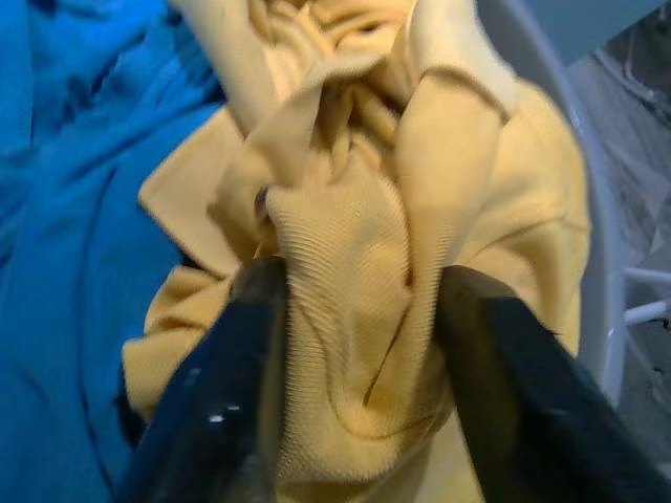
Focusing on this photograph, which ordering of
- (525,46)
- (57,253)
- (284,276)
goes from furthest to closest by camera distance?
(525,46), (57,253), (284,276)

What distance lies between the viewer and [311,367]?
0.08 m

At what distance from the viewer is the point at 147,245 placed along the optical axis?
4.63 inches

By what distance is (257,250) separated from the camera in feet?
0.41

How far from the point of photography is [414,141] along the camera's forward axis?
0.360ft

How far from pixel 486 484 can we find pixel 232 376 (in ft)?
0.15

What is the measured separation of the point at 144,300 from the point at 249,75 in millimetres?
77

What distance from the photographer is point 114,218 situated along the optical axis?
0.386 feet

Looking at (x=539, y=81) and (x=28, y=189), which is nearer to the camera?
(x=28, y=189)

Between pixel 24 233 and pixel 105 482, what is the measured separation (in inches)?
2.59

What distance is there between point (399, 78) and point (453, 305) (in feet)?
0.27

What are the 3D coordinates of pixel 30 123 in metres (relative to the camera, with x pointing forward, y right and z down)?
(0.128, -0.094, -0.039)

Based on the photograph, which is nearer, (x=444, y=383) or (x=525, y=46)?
(x=444, y=383)

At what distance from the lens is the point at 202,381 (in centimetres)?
6.2

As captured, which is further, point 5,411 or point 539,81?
point 539,81

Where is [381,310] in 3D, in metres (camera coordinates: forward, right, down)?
(0.092, 0.009, 0.013)

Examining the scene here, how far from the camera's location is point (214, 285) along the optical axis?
0.12m

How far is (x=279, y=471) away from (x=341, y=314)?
0.03 metres

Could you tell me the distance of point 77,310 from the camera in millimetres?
107

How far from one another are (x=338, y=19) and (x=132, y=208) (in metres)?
0.11

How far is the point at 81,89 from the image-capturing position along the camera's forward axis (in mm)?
142

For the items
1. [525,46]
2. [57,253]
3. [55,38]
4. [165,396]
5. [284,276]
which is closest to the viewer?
[165,396]

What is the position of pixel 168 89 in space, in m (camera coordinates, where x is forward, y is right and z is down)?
(0.149, -0.060, -0.057)
